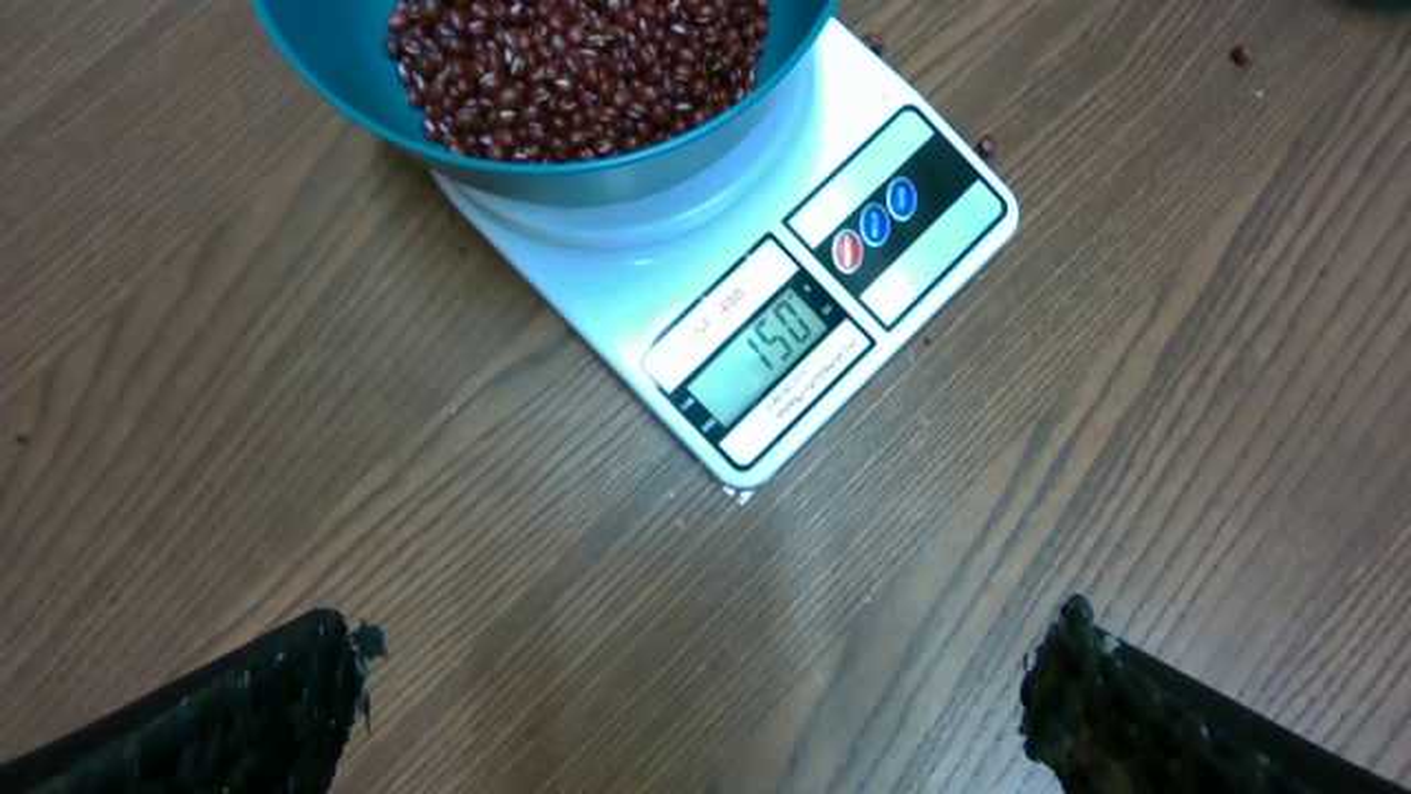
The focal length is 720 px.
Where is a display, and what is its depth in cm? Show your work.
Location: (772, 342)
Edge pixels: (706, 408), (808, 305)
Size in the image = √((808 - 706)² + (408 - 305)²) = 145 px
Physical size ≈ 5.2 cm
Distance from the camera = focal length × physical size / size in the image = 720 × 5.2 / 145 = 25.8 cm
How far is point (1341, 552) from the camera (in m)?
0.260
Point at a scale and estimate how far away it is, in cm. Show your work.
Location: (746, 285)
Edge pixels: (588, 341), (881, 60)
Size in the image = √((881 - 588)² + (341 - 60)²) = 406 px
Physical size ≈ 15.1 cm
Distance from the camera = focal length × physical size / size in the image = 720 × 15.1 / 406 = 26.8 cm
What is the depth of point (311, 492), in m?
0.264
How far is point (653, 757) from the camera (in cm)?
24.9
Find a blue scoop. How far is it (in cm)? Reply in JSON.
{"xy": [340, 43], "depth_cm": 20.9}
